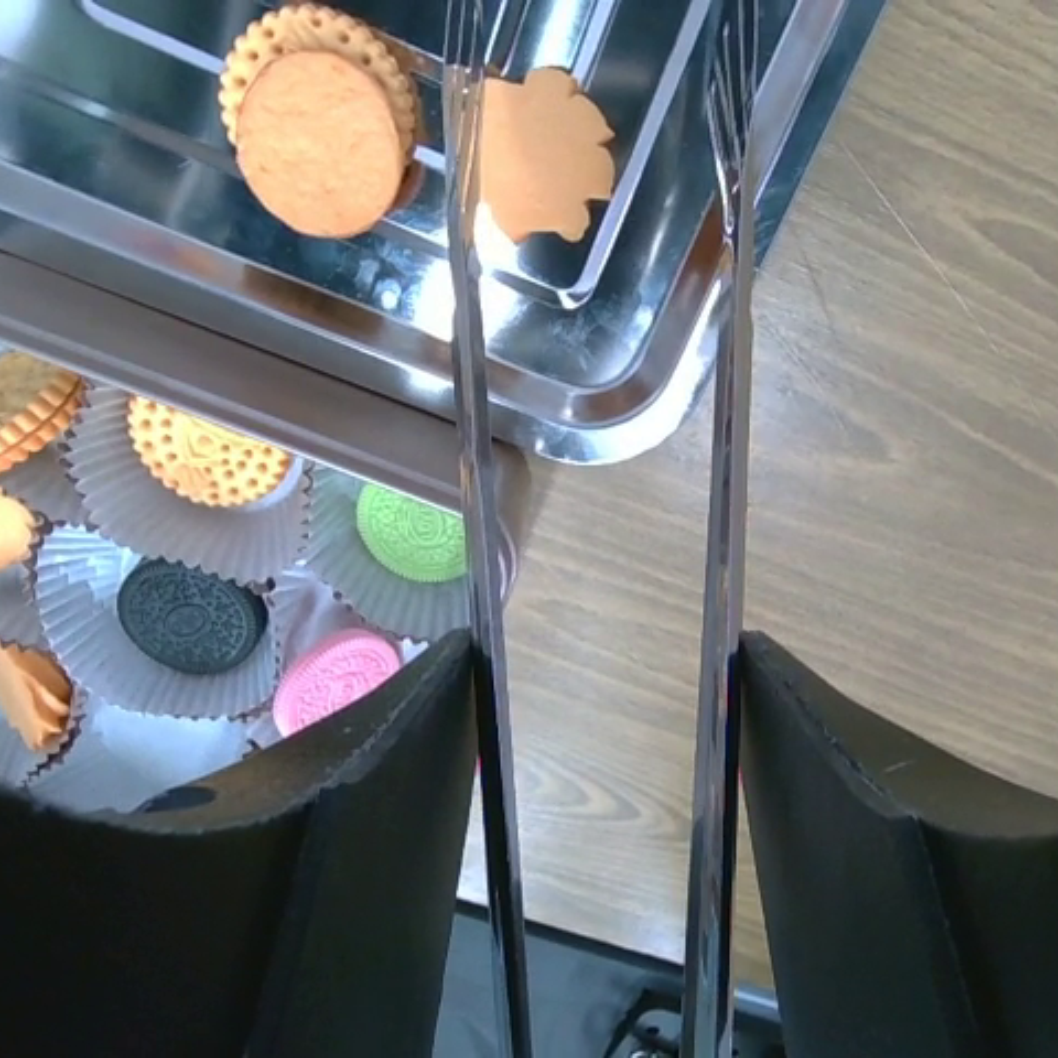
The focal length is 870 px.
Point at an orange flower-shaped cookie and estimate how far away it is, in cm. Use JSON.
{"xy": [547, 155], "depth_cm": 22.7}
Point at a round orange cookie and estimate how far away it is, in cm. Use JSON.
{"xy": [322, 133], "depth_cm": 21.8}
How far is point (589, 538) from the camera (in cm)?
29.4
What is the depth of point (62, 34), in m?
0.226
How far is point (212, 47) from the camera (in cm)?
22.7
